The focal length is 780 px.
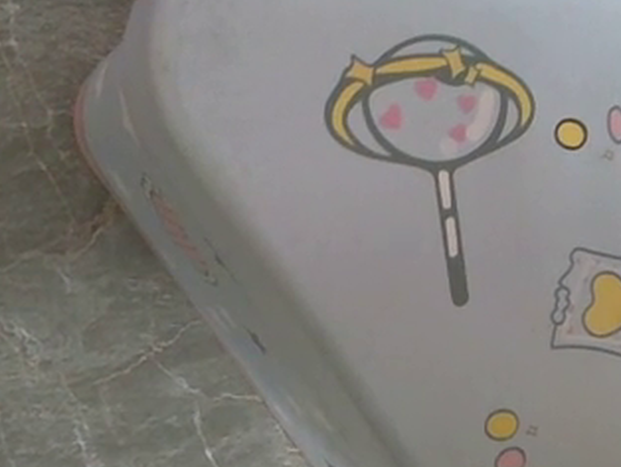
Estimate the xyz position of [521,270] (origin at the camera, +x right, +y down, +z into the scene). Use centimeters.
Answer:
(2.1, 0.4, 7.9)

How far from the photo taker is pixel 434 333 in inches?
2.97

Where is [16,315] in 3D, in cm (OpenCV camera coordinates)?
(-5.0, 1.4, 13.0)

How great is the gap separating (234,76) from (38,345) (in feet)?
0.27

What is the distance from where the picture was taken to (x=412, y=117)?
0.240 ft

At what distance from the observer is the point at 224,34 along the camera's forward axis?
0.07 meters

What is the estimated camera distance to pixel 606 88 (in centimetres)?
8.2

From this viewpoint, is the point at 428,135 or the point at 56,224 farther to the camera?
the point at 56,224

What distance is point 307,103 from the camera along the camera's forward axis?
6.9cm

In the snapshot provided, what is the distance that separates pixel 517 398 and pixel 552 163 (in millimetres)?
24

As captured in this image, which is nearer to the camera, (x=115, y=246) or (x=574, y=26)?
(x=574, y=26)

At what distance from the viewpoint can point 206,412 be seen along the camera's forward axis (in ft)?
0.47

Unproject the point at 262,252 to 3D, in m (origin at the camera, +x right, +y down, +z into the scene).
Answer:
(-0.004, 0.002, 0.069)

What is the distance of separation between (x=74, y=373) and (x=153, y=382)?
0.047ft

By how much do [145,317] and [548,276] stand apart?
0.08 m

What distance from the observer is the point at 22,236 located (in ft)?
0.43

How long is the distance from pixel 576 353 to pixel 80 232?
8.6cm

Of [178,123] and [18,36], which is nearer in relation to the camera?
[178,123]

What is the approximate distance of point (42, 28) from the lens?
0.427ft

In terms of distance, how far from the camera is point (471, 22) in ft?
0.25

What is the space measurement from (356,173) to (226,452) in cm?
9.1
